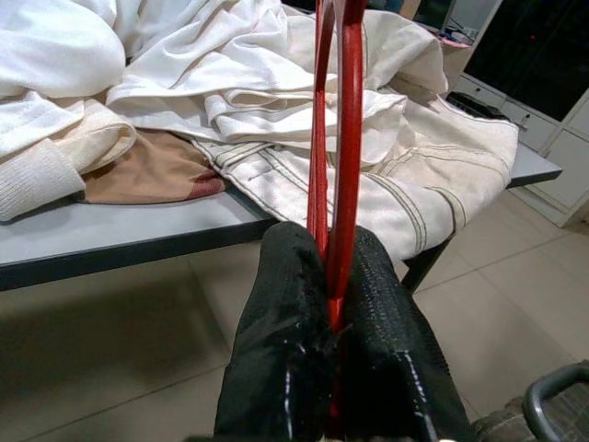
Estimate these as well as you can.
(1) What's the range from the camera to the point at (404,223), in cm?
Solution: 23.8 centimetres
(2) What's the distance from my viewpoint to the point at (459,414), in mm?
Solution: 56 millimetres
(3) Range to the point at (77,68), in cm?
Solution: 21.2 centimetres
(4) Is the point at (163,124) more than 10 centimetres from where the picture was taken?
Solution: yes
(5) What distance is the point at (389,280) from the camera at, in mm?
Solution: 68 millimetres
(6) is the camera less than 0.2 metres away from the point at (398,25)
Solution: no
